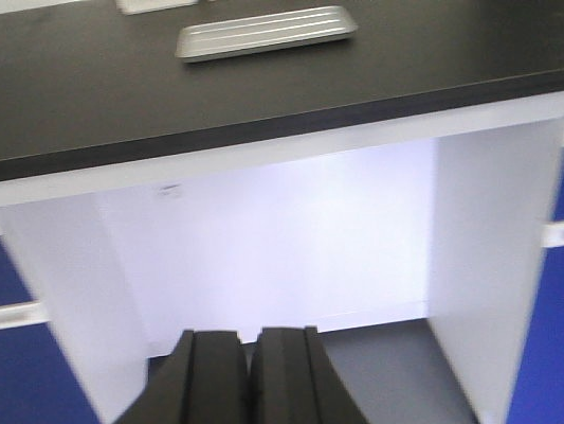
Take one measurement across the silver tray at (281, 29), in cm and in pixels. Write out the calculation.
Actual size ≈ 25.6 cm
Endpoints: (177, 46), (351, 19)
Size in pixels = sqrt((351 - 177)^2 + (46 - 19)^2) = 176 px
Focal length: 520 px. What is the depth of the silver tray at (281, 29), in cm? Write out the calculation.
Distance from the camera = focal length * actual size / size in pixels = 520 * 25.6 / 176 = 75.6 cm
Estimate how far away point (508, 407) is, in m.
0.90
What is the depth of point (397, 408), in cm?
110.7
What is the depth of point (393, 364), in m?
1.20
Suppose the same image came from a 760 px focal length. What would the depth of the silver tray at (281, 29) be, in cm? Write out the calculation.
Distance from the camera = focal length * actual size / size in pixels = 760 * 25.6 / 176 = 110.5 cm
